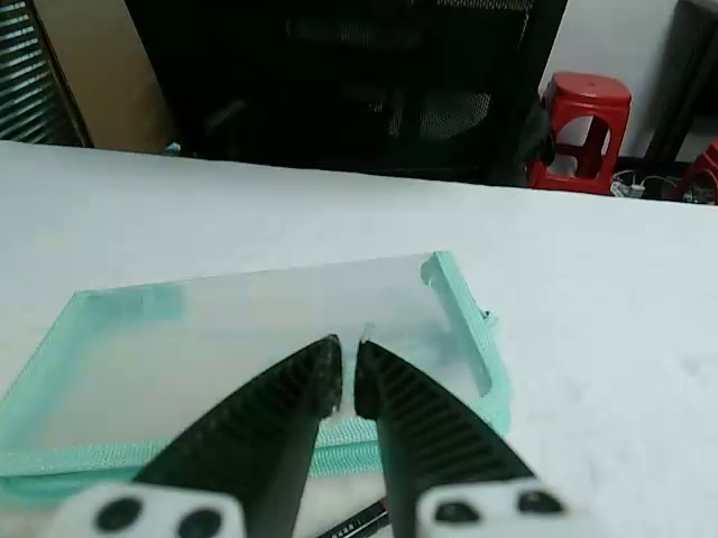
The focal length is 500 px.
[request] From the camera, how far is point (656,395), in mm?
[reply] 295 mm
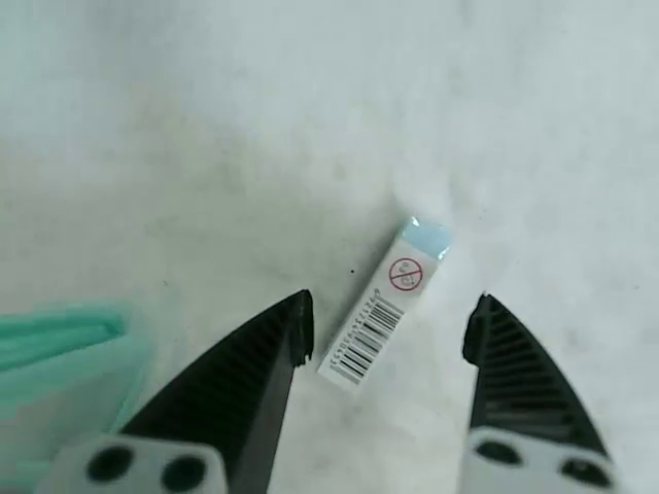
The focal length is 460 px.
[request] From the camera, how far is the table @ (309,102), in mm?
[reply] 176 mm
